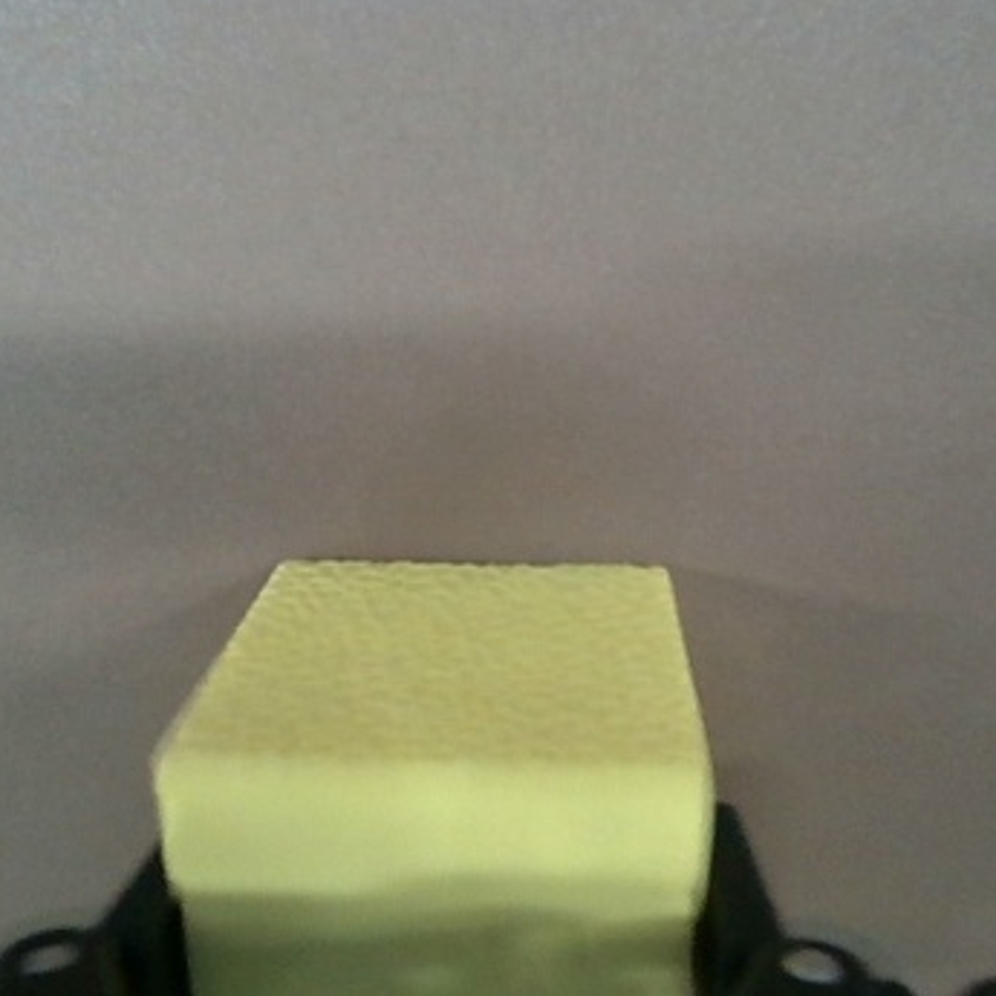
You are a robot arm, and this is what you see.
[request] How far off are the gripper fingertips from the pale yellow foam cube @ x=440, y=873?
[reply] 4.4 centimeters
